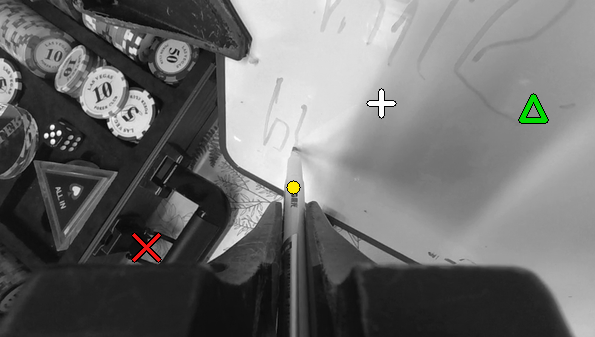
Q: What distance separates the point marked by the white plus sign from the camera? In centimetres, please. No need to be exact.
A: 14 centimeters
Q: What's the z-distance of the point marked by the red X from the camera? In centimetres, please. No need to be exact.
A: 24 centimeters
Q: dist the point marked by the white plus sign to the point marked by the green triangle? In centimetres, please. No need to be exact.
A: 6 centimeters
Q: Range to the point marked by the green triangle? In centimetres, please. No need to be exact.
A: 12 centimeters
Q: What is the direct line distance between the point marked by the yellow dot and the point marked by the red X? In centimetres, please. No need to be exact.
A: 15 centimeters
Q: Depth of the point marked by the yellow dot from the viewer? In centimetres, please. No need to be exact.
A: 15 centimeters
